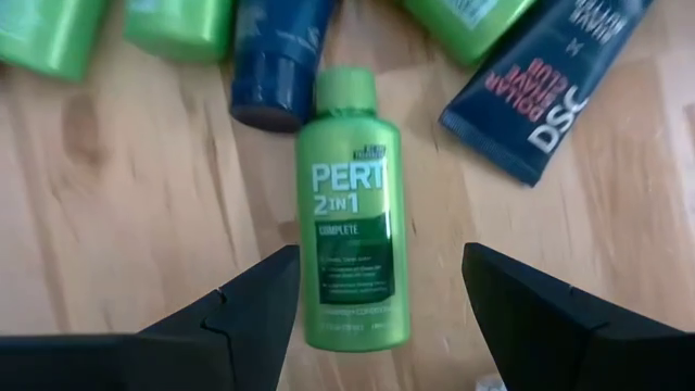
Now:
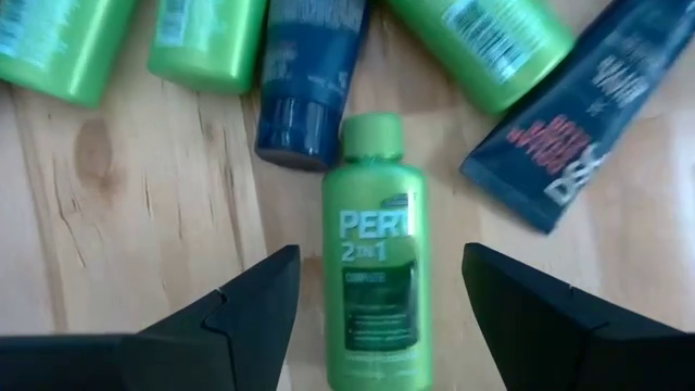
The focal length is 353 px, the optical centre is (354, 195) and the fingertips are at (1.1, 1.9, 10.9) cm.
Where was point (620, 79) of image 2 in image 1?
[599, 15]
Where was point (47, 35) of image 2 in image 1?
[26, 8]
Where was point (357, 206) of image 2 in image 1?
[329, 159]
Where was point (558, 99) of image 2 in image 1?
[535, 43]
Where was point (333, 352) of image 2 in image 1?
[309, 308]
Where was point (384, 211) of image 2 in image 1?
[356, 163]
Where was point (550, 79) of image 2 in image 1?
[524, 21]
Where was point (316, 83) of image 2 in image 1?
[286, 38]
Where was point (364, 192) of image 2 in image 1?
[335, 145]
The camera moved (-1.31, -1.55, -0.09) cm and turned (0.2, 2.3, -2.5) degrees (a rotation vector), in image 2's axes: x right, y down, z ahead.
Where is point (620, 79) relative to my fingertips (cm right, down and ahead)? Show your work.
In image 1: (599, 15)
Lens distortion: small
With the camera's turn undone = (599, 15) rotated by (-0.2, -2.3, 2.5) degrees = (585, 32)
Shift in y = 32 - 79 = -47 px
Pixels from centre = 32 - 195 = -163 px
Depth = (focal length * move down - pixels from centre * move ahead) / shift = (353 * (-1.55) - (-163) * (-0.09)) / (-47) = (-547.15 - 14.67) / (-47) = -561.82 / (-47) = 12.0 cm
Right of the camera ≈ 9.2 cm
Down from the camera ≈ -4.0 cm
From the fingertips = (right, down, depth) - fingertips = (9.2, -4.0, 12.0) - (1.1, 1.9, 10.9) = (8.1, -5.9, 1.1) cm
If I closed now, would that point be between the fingertips? no
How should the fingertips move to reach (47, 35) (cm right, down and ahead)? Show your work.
In image 1: (26, 8)
Lens distortion: small
With the camera's turn undone = (26, 8) rotated by (-0.2, -2.3, 2.5) degrees = (8, -13)
Shift in y = -13 - 35 = -48 px
Pixels from centre = -13 - 195 = -208 px
Depth = (focal length * move down - pixels from centre * move ahead) / shift = (353 * (-1.55) - (-208) * (-0.09)) / (-48) = (-547.15 - 18.72) / (-48) = -565.87 / (-48) = 11.8 cm
Right of the camera = (x - centre x) * depth / focal length = (47 - 354) * 11.8 / 353 = -10.3 cm
Down from the camera = (y - centre y) * depth / focal length = (35 - 195) * 11.8 / 353 = -5.3 cm
From the fingertips = (right, down, depth) - fingertips = (-10.3, -5.3, 11.8) - (1.1, 1.9, 10.9) = (-11.4, -7.2, 0.9) cm
If I closed now, would that point be between the fingertips? no
